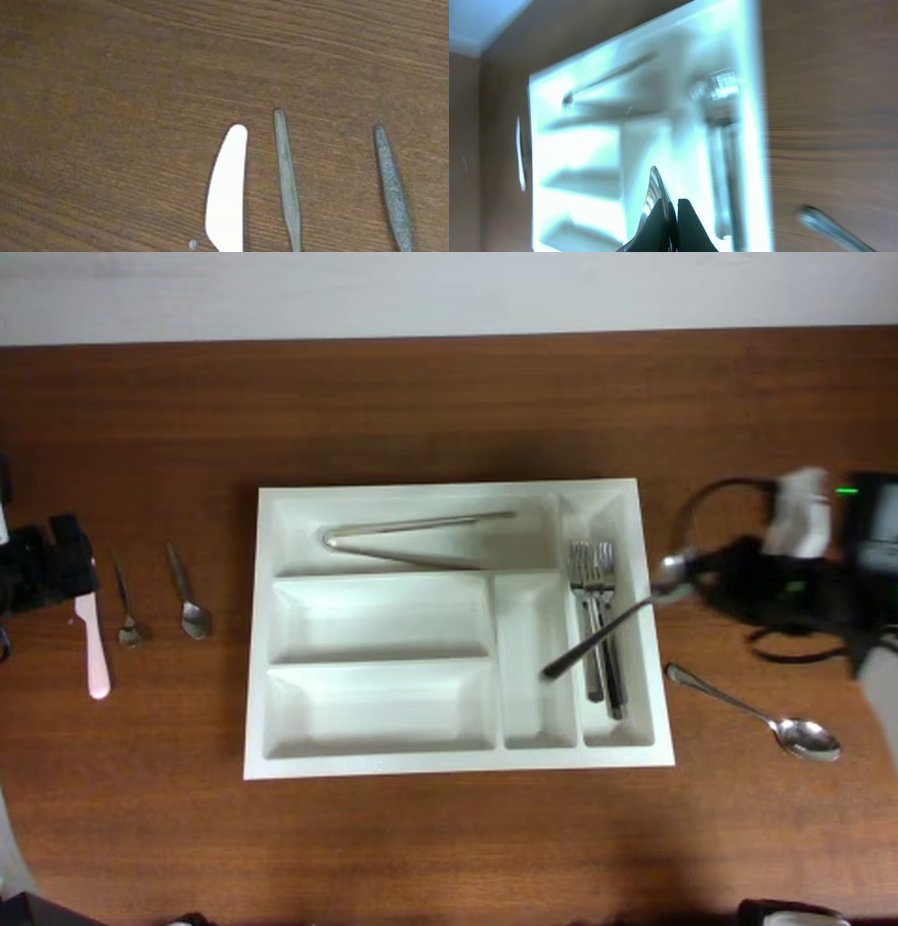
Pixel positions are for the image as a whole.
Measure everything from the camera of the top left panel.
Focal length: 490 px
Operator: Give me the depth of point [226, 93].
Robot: Approx. 32.6 cm
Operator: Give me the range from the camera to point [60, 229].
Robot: Approx. 31.1 cm
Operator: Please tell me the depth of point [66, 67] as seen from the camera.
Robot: Approx. 34.1 cm
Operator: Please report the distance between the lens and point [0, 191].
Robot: Approx. 32.2 cm
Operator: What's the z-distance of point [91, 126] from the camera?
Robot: Approx. 32.8 cm
